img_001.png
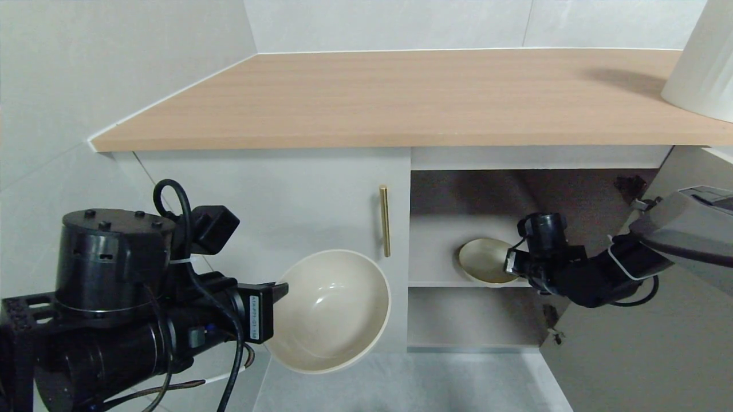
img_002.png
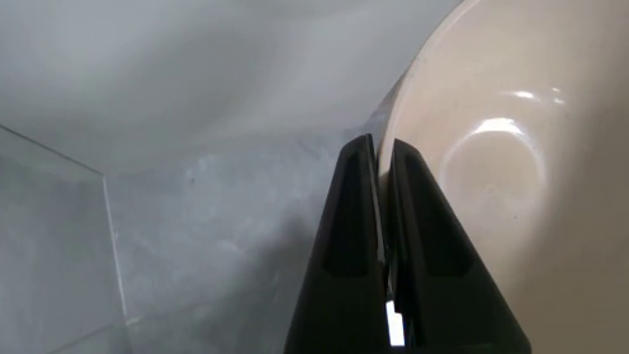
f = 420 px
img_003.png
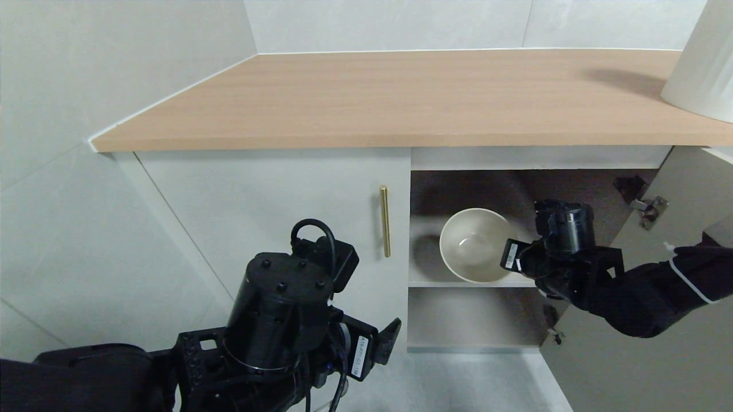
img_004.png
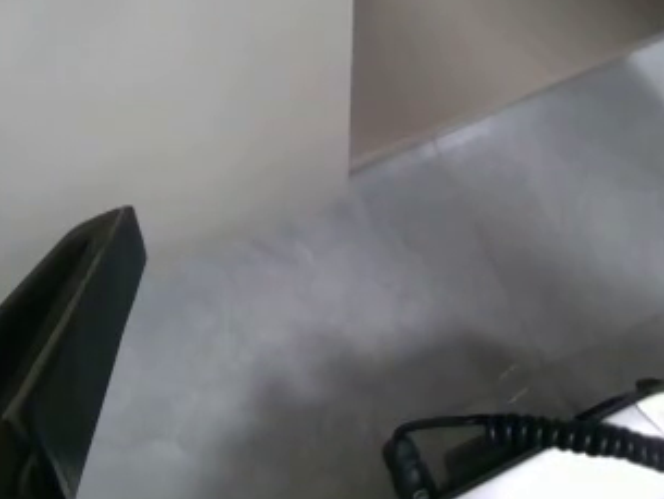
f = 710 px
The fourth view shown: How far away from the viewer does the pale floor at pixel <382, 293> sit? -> About 699 millimeters
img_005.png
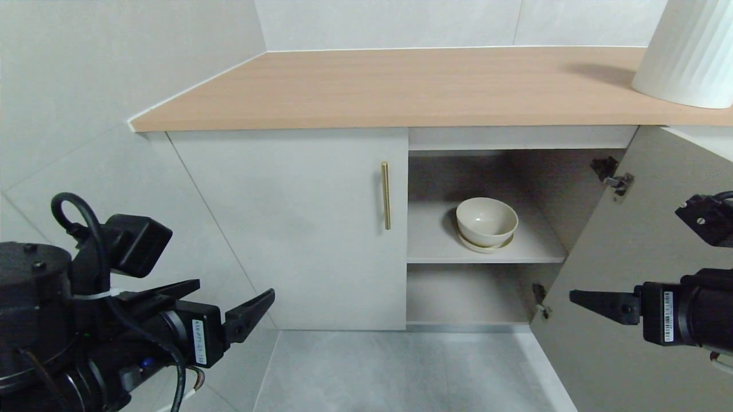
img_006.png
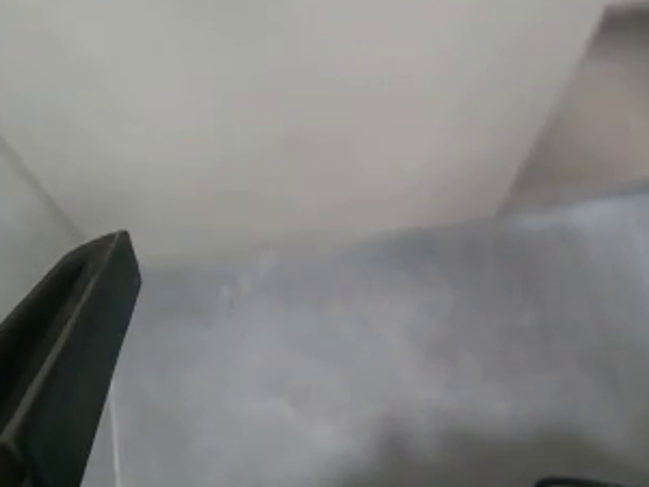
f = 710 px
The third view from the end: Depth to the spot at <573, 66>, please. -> About 622 millimeters
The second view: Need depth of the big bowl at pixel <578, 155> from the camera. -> About 161 millimeters
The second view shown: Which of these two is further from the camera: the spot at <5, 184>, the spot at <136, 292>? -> The spot at <136, 292>
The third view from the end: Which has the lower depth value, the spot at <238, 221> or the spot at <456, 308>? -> The spot at <238, 221>
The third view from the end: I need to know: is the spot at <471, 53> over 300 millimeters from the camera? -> Yes
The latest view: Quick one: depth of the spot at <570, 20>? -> About 430 millimeters
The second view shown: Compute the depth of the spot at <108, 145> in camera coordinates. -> About 448 millimeters
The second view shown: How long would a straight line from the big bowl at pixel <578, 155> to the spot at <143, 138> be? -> About 412 millimeters
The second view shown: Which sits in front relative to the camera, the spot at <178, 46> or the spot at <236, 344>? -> The spot at <178, 46>
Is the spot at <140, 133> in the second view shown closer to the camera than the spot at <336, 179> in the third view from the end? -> Yes
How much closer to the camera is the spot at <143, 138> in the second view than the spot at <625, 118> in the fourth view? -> 285 millimeters
